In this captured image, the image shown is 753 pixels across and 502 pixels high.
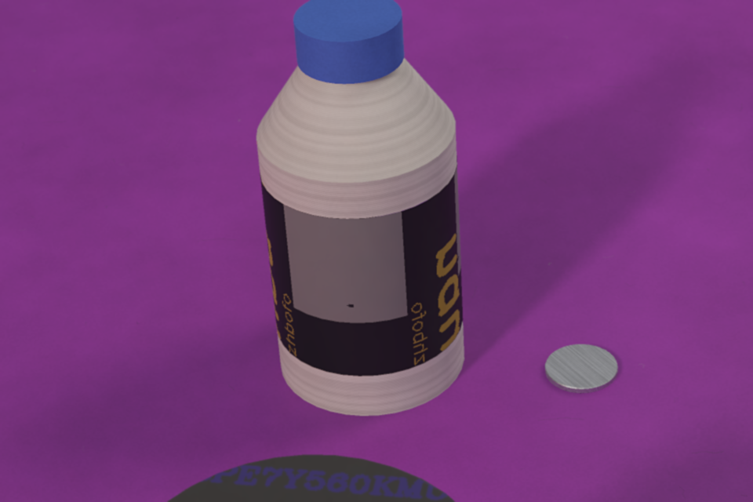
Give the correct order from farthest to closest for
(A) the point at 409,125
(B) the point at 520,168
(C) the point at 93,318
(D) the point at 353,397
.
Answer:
(B) the point at 520,168 → (C) the point at 93,318 → (D) the point at 353,397 → (A) the point at 409,125

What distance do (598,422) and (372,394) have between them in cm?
6.7

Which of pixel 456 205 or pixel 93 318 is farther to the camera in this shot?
pixel 93 318

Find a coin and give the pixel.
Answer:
(581, 369)

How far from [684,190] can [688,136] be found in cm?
3.6

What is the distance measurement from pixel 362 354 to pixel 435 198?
5.3cm

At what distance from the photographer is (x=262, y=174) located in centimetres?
53.9

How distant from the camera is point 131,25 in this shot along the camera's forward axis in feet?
2.561

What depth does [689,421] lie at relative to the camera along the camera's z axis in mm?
553

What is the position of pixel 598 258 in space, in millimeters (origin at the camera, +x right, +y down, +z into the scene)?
(73, 2, 624)

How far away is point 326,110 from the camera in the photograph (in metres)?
0.518

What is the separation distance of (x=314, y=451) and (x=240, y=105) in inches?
8.15

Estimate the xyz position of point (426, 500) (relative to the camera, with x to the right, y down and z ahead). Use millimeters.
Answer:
(9, 47, 353)

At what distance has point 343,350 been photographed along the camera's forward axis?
0.550m

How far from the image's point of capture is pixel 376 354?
55.0 cm

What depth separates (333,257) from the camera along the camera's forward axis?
532 millimetres

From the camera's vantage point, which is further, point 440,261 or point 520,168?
point 520,168

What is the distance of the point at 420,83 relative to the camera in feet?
1.742
